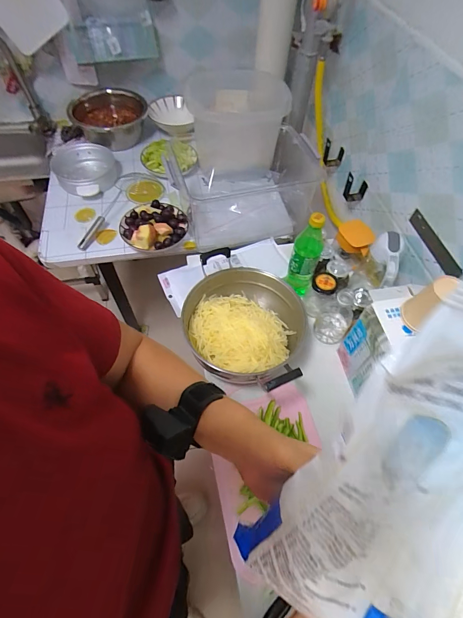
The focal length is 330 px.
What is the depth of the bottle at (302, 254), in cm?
72.2
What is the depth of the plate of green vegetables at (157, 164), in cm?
105.7
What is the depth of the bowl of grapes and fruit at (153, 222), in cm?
88.1
